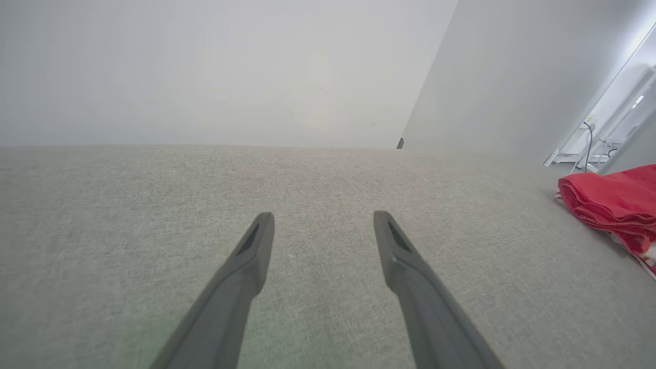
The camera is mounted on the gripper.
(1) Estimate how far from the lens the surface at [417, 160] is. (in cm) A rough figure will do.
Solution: 34 cm, roughly.
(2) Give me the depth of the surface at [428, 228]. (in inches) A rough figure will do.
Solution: Depth: 9 in.
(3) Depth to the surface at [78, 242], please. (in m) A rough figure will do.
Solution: It's about 0.15 m away.
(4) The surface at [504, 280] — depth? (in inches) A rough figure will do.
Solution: Maybe 7 in.
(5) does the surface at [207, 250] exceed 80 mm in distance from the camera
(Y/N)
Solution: Y
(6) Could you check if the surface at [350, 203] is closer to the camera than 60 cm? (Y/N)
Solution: Y
